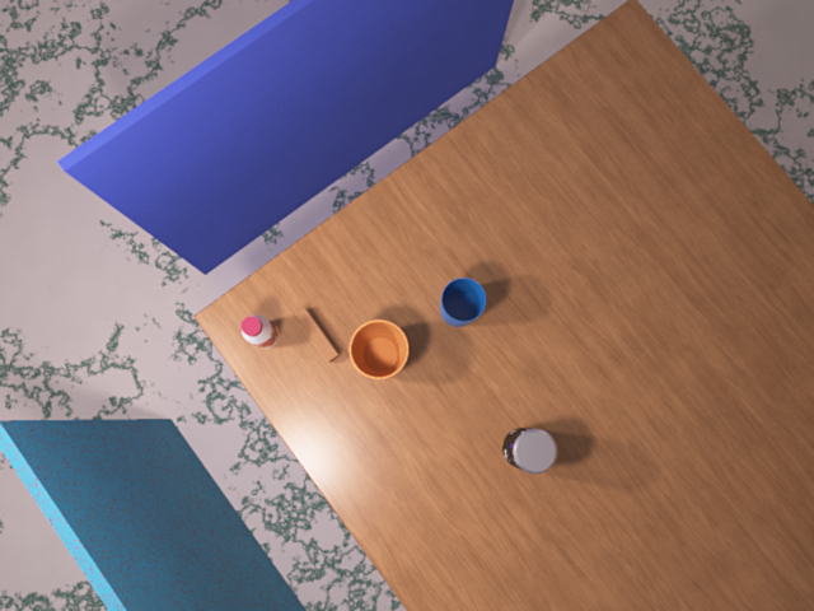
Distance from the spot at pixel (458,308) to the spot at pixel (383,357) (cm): 15.1
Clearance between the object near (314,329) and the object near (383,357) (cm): 2.9
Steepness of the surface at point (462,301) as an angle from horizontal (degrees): 1
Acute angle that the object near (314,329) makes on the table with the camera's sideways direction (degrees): 54
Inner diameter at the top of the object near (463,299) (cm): 6.8
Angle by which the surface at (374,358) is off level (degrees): 0
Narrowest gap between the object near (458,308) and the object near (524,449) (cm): 18.5
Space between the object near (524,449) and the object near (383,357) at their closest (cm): 20.2
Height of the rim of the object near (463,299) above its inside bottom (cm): 9.4
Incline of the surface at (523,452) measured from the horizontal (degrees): 2
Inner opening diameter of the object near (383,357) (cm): 8.6
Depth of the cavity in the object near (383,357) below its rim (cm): 9.6
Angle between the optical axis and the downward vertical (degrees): 9
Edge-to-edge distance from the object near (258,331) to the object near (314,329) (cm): 3.8
